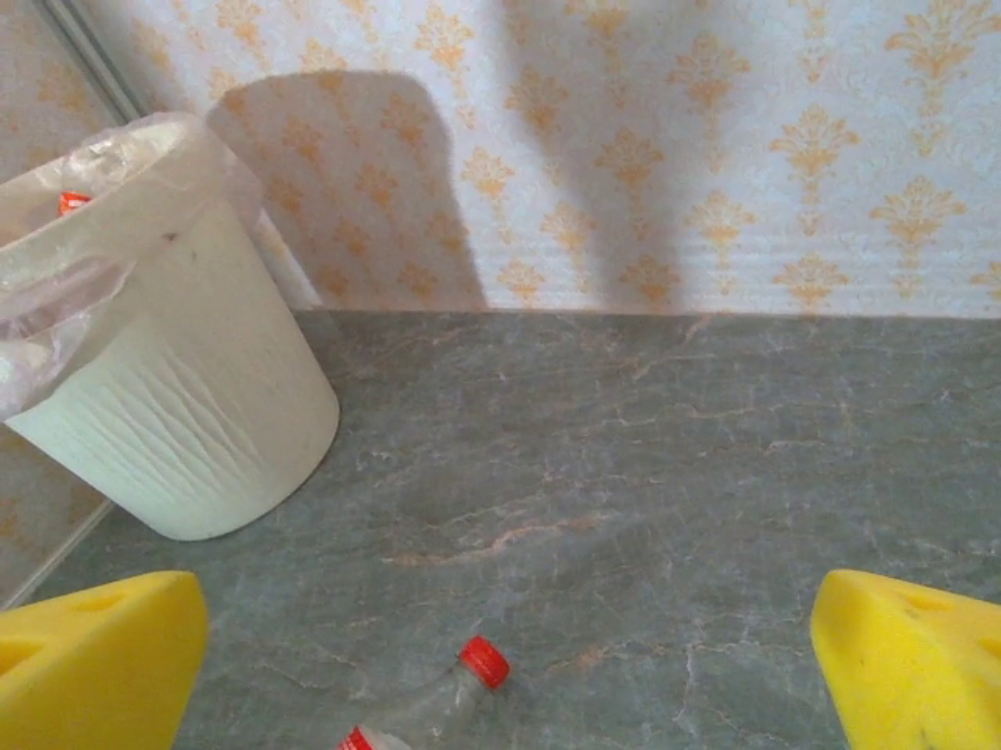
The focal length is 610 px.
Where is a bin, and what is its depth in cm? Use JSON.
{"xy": [193, 410], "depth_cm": 47.3}
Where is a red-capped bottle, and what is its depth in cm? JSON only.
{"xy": [423, 719], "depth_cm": 36.0}
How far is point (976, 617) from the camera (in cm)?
7.4
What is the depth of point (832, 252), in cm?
50.3
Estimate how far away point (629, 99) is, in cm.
48.6
